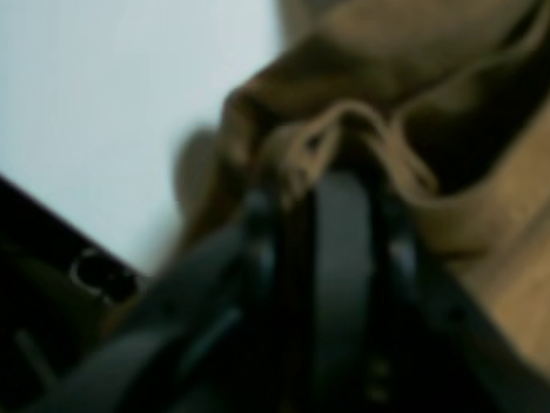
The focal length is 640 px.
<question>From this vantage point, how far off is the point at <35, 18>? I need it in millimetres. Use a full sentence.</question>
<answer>The point at <35, 18> sits 136 mm from the camera.</answer>
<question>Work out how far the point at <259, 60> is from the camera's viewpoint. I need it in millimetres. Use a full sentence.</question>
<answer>The camera is separated from the point at <259, 60> by 139 mm.</answer>
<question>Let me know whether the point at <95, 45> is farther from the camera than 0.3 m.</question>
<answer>no</answer>
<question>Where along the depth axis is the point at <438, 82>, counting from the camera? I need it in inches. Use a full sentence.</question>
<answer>The depth of the point at <438, 82> is 5.0 in.</answer>
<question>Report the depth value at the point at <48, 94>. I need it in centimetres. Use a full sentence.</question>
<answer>The camera is separated from the point at <48, 94> by 13.6 cm.</answer>
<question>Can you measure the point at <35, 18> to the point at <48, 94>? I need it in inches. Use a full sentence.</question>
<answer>Taking depth into account, the point at <35, 18> and the point at <48, 94> are 0.6 in apart.</answer>
